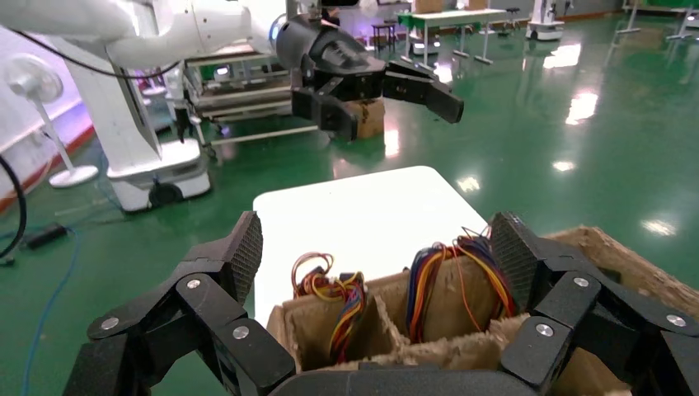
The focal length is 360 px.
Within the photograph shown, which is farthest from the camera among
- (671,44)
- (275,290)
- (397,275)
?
(671,44)

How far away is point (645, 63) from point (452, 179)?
3.867 meters

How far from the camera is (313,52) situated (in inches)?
14.27

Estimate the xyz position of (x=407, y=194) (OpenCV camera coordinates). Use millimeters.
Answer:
(161, -23, 1041)

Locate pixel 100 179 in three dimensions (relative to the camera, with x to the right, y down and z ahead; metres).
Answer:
(-2.110, -0.190, 2.996)

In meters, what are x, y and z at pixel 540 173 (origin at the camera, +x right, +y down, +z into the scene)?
(1.353, -0.204, 2.572)

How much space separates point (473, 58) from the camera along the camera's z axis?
5.232 meters

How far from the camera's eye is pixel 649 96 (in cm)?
360.8

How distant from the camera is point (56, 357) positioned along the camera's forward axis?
1552 mm

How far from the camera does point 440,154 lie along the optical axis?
2916 millimetres

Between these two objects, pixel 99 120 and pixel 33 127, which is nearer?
pixel 99 120

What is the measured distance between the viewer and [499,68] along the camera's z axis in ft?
15.481

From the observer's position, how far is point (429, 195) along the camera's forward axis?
3.354 feet

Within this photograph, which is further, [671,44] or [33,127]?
[671,44]

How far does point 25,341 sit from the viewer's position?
1.636m

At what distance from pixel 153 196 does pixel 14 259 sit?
0.849m

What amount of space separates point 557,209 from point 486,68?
10.452 feet

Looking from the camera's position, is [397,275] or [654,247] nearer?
[397,275]

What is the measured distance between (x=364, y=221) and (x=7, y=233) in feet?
9.026

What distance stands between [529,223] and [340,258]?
5.505 feet

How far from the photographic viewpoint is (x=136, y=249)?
2167 millimetres

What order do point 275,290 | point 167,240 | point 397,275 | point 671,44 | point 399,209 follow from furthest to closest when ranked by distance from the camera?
point 671,44, point 167,240, point 399,209, point 275,290, point 397,275

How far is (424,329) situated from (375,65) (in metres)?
0.308
